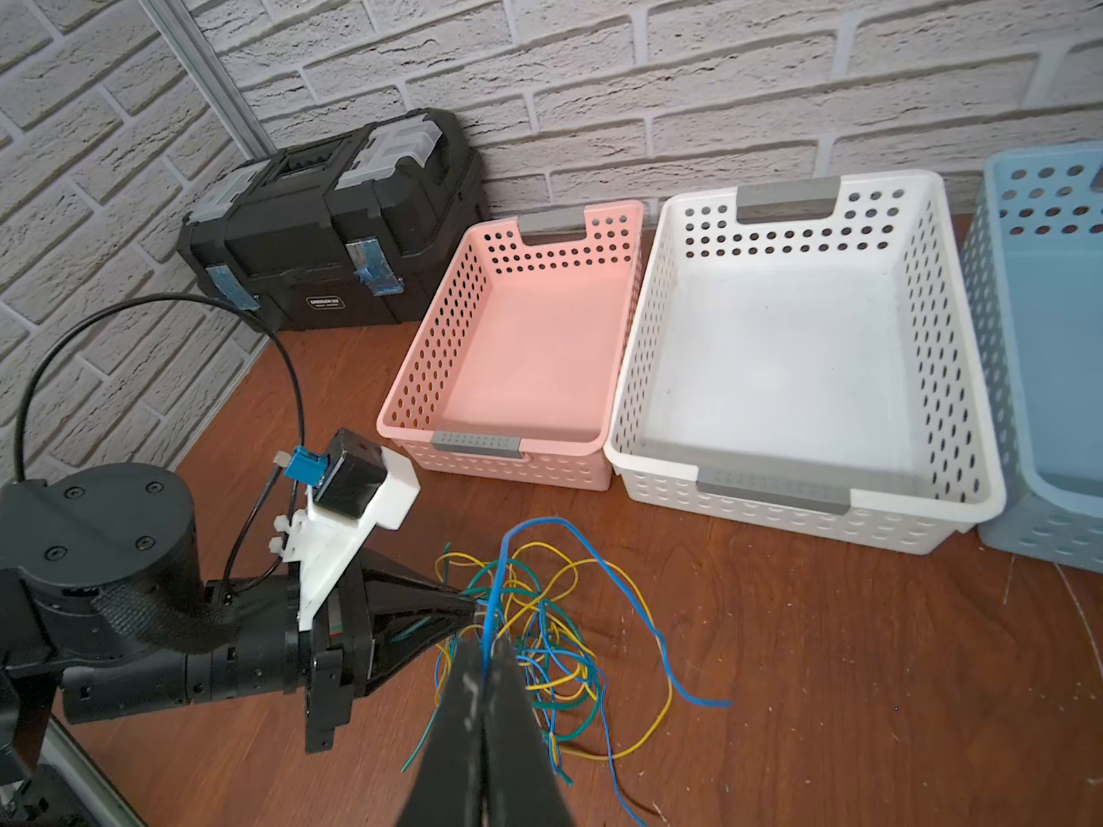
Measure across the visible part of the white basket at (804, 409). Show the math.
True size ≈ 29.4 cm
Opposite edges: (775, 184), (811, 533)
Size in pixels = sqrt((811 - 775)^2 + (533 - 184)^2) = 351 px
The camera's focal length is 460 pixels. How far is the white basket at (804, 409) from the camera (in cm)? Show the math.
Depth = focal length * true size / size in pixels = 460 * 29.4 / 351 = 38.5 cm
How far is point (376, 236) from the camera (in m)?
0.52
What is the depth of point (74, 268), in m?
0.58
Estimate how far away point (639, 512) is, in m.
0.38
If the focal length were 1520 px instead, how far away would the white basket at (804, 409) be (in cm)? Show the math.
Depth = focal length * true size / size in pixels = 1520 * 29.4 / 351 = 127.3 cm
